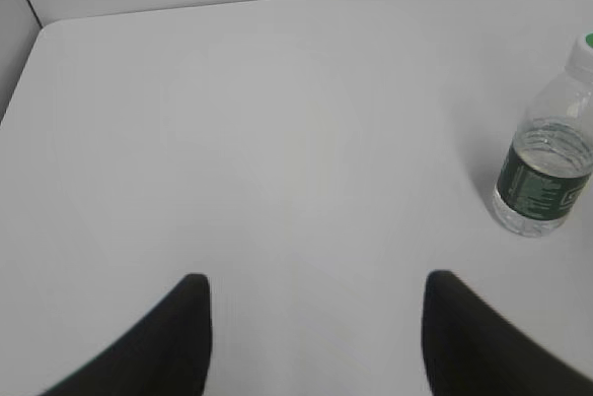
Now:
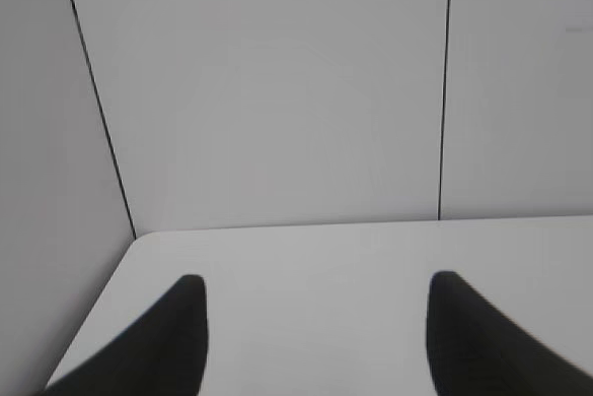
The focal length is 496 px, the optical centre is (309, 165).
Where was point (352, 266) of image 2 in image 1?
[370, 41]
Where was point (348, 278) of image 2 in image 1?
[366, 50]
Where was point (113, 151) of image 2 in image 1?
out of view
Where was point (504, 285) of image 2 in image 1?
[492, 60]
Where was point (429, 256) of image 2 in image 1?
[435, 37]
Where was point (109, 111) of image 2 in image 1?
out of view
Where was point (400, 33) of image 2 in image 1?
out of view
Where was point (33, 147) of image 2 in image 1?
out of view
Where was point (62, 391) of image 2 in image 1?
on the gripper
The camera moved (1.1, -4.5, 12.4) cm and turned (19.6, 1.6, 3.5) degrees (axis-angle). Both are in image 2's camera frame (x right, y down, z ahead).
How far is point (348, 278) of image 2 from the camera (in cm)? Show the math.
Same point in image 1: (366, 50)
Lens distortion: small
Without the rotation = (366, 50) rotated by (-19.6, -1.6, -3.5) degrees = (349, 219)
Parallax in y = 219 - 278 = -59 px
Pixels from centre = 219 - 165 = 54 px
Depth = (focal length * move down - pixels from centre * move ahead) / parallax = (496 * (-4.5) - 54 * 12.4) / (-59) = (-2232 - 669.6) / (-59) = -2901.6 / (-59) = 49.2 cm
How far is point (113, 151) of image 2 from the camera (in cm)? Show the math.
Same point in image 1: out of view, so can't triangulate
Estimated depth: about 60.0 cm
